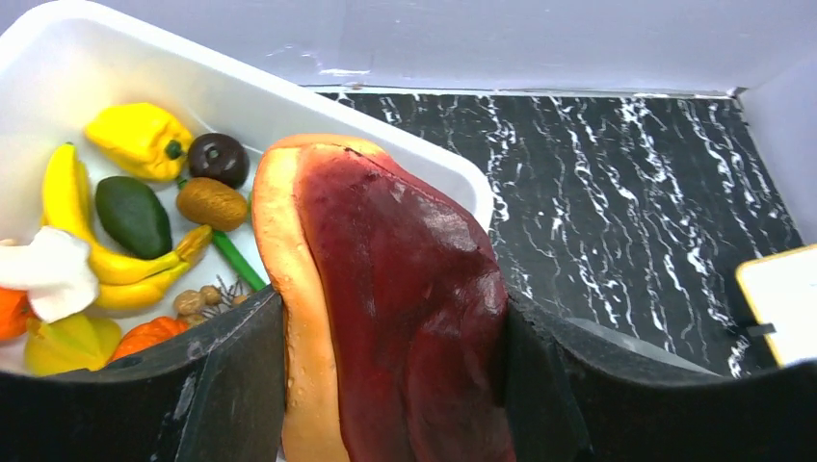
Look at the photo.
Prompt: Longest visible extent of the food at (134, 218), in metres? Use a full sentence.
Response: The actual length of the food at (134, 218) is close to 0.086 meters.

